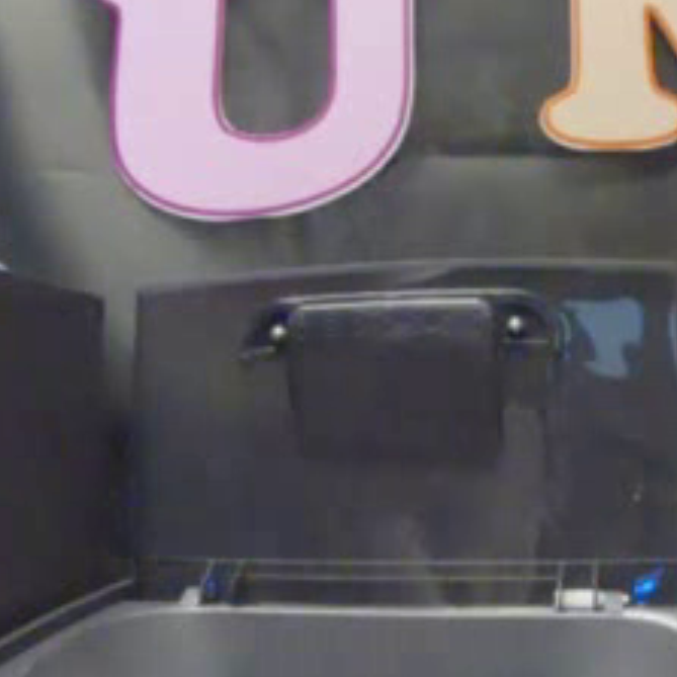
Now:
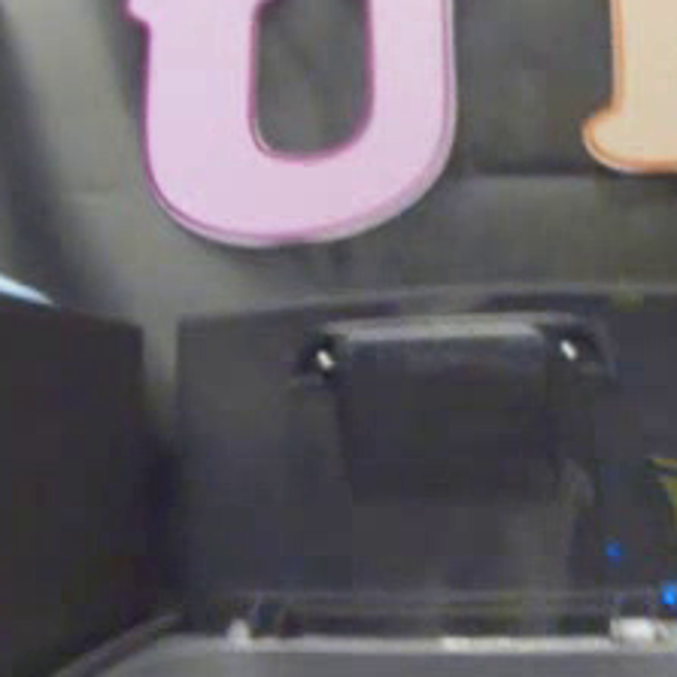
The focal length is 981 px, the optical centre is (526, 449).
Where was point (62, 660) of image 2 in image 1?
[15, 621]
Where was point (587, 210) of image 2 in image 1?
[543, 189]
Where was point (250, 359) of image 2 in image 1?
[206, 330]
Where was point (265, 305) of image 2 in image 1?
[223, 277]
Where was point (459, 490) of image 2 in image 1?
[411, 463]
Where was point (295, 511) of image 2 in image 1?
[250, 483]
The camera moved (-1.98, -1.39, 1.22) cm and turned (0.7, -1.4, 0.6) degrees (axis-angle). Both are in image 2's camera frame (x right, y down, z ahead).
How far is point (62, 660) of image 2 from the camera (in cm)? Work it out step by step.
In image 1: (15, 621)
Lens distortion: too large to triangulate
Depth by eye ≈ 55.0 cm
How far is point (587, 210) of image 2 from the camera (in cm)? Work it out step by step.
In image 1: (543, 189)
Lens distortion: too large to triangulate
Depth by eye ≈ 75.9 cm
